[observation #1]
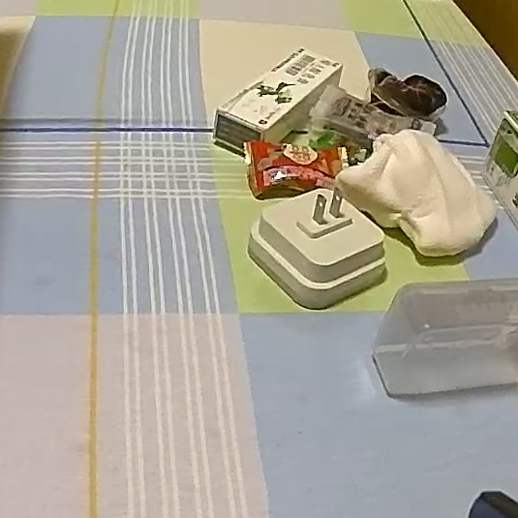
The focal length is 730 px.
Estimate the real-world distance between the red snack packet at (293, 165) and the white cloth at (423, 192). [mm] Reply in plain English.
Straight-line distance, the red snack packet at (293, 165) to the white cloth at (423, 192): 86 millimeters.

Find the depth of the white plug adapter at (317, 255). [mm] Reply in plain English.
The white plug adapter at (317, 255) is at a depth of 384 millimeters.

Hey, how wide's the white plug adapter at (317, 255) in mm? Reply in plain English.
The real width of the white plug adapter at (317, 255) is roughly 71 millimeters.

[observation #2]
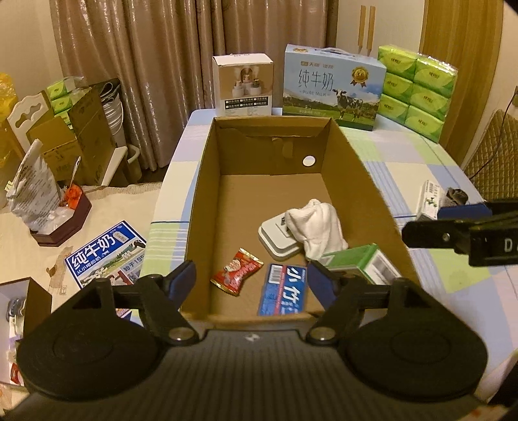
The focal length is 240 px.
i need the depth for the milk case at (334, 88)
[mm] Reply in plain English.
The distance from the camera to the milk case at (334, 88) is 562 millimeters.

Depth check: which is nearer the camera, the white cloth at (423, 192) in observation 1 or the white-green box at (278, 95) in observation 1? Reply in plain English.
Between the white cloth at (423, 192) in observation 1 and the white-green box at (278, 95) in observation 1, the lens is nearest to the white cloth.

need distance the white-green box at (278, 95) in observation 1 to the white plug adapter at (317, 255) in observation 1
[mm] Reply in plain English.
The Euclidean distance from the white-green box at (278, 95) in observation 1 to the white plug adapter at (317, 255) in observation 1 measures 165 millimeters.

